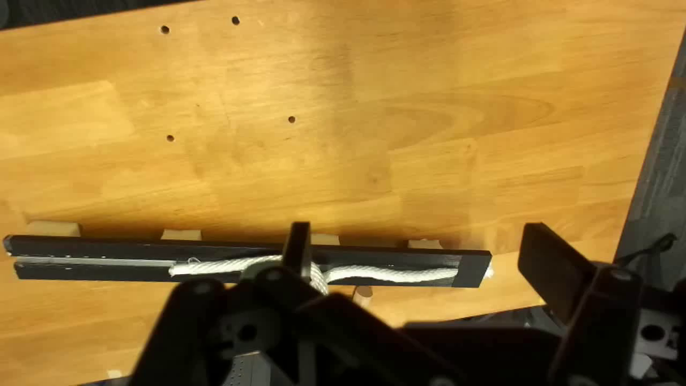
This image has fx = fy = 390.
Q1. Give me the range from the camera to the spot at pixel <102, 346>. Answer in a sentence.
A1. I'd say 27.3 in.

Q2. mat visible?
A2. No.

Q3. How far is the spot at pixel <63, 288> from the spot at pixel <654, 276>? Tell me briefly.
A3. About 107.3 in.

Q4. Any tabletop in view?
A4. Yes.

